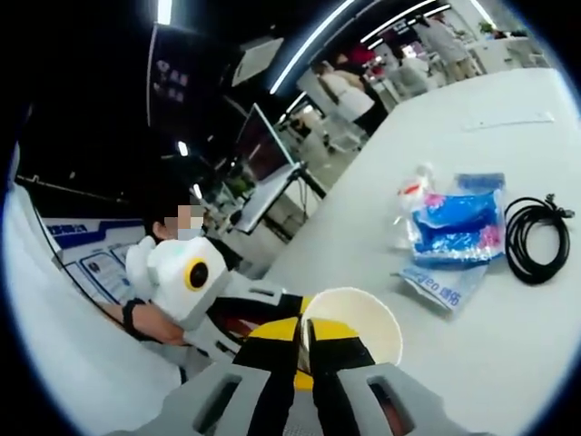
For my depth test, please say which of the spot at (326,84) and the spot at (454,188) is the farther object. My answer is the spot at (326,84).
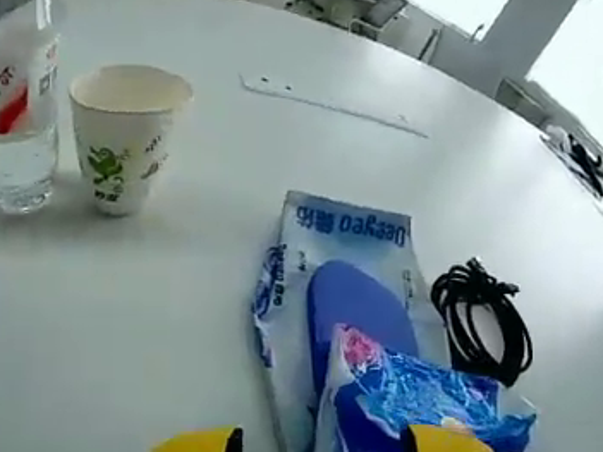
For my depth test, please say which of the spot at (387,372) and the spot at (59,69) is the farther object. My answer is the spot at (59,69).
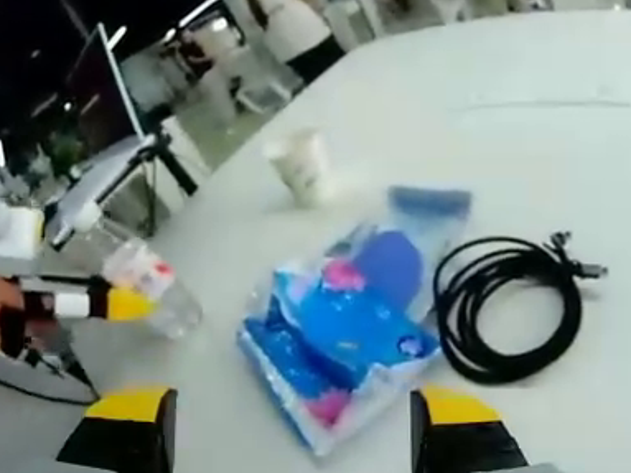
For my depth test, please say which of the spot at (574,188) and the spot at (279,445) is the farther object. My answer is the spot at (574,188).
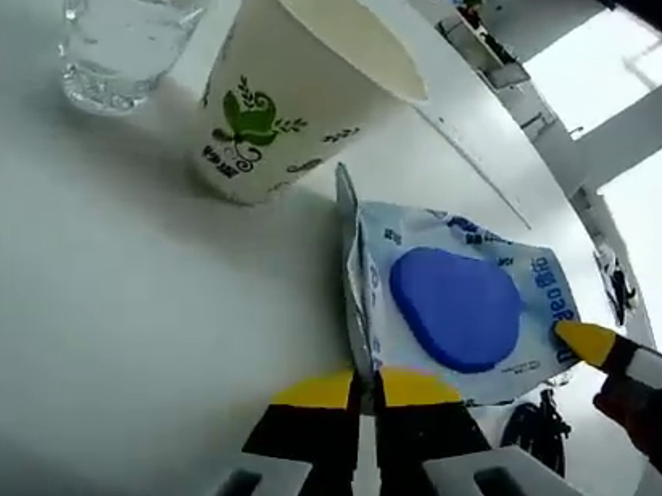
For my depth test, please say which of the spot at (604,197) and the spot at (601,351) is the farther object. My answer is the spot at (604,197).
